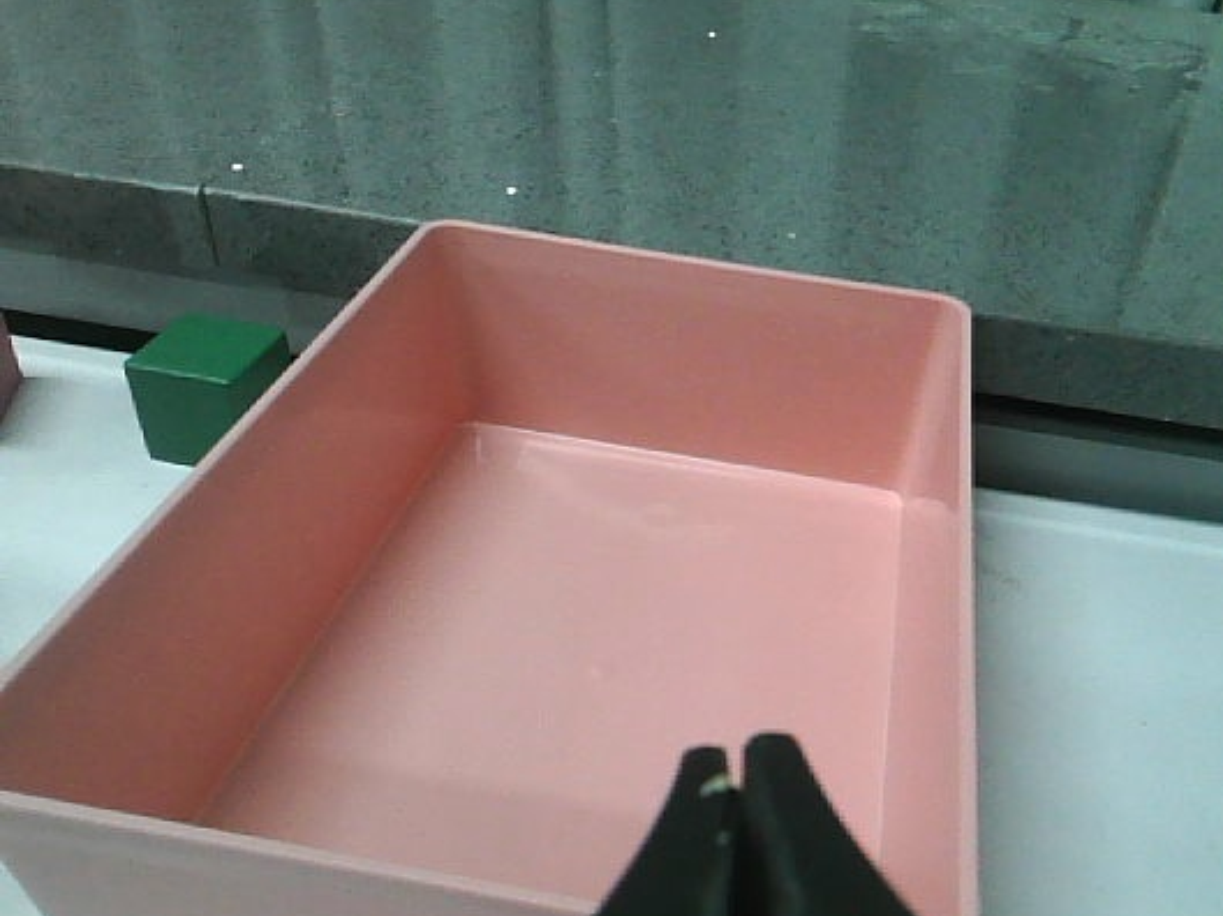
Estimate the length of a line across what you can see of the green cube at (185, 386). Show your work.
Actual size ≈ 6.5 cm
Opposite edges: (144, 431), (245, 323)
Size in pixels = √((245 − 144)² + (431 − 323)²) = 148 px
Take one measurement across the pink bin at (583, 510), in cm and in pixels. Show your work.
Actual size ≈ 25.2 cm
Opposite edges: (38, 643), (969, 643)
Size in pixels = 969 − 38 = 931 px
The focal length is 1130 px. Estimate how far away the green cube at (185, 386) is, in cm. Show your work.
Distance from the camera = focal length × actual size / size in pixels = 1130 × 6.5 / 148 = 49.6 cm
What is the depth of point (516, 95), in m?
0.667
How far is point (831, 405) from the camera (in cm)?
51.6
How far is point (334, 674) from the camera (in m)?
0.417
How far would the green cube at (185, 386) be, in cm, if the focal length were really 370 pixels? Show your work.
Distance from the camera = focal length × actual size / size in pixels = 370 × 6.5 / 148 = 16.2 cm
